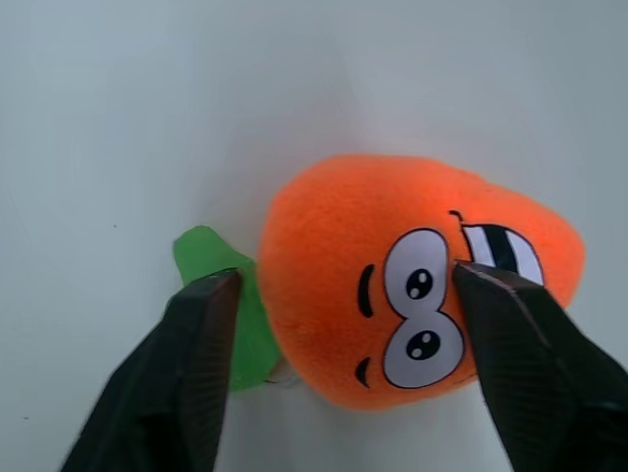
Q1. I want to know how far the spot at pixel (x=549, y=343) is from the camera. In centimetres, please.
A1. Its depth is about 6.6 centimeters.

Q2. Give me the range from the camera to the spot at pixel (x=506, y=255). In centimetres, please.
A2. Depth: 10.3 centimeters.

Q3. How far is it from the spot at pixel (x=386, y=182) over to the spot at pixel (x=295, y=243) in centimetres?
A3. Looks like 2.6 centimeters.

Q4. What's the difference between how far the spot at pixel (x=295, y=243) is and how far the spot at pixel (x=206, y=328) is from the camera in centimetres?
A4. My estimate is 2.1 centimeters.

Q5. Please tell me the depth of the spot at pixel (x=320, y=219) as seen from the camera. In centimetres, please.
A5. 9.5 centimeters, roughly.

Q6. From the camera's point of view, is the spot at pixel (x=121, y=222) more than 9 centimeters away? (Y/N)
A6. Y.

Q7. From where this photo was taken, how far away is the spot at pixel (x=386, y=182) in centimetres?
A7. It's about 10.0 centimeters away.

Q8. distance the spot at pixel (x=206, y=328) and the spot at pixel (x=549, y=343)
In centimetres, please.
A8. Straight line: 5.6 centimeters.

